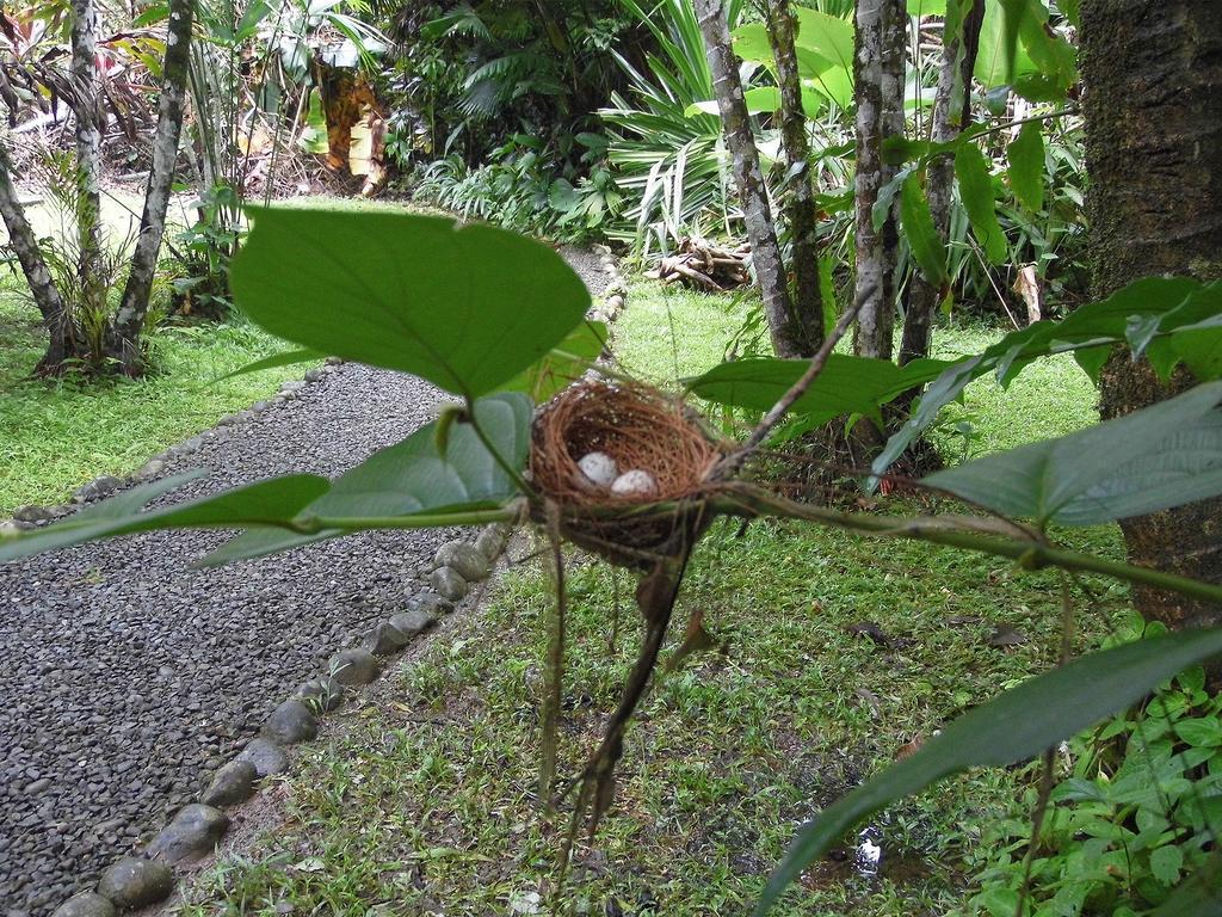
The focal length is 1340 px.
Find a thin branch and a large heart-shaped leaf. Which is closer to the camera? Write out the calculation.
Thin branch: pixel (792, 393), depth ~ 52.8 cm
Large heart-shaped leaf: pixel (409, 294), depth ~ 44.5 cm
Compare the depths: 44.5 < 52.8
Closer: large heart-shaped leaf
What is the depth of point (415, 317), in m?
0.45
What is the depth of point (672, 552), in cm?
54.2
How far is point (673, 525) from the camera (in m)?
0.54
